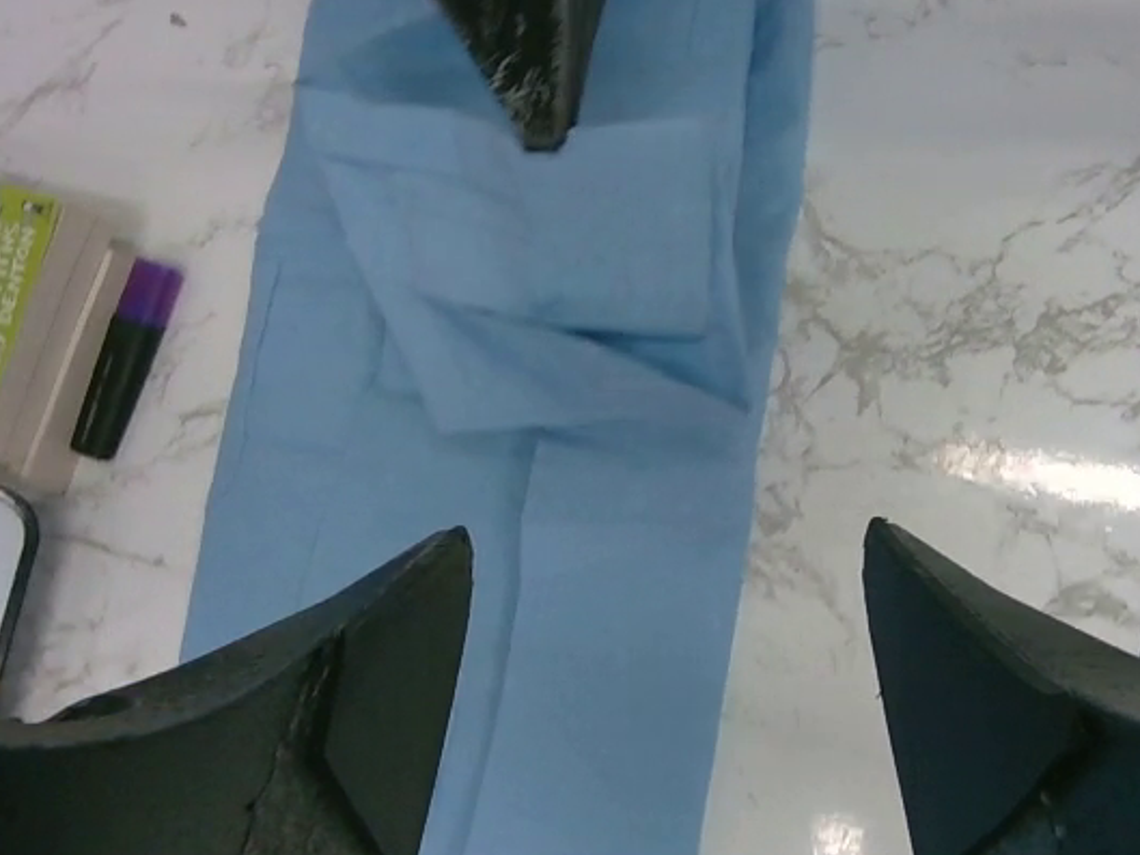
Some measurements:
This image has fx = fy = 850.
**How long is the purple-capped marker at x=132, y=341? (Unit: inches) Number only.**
4.0

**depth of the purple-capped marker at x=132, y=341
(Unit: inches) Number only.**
16.8

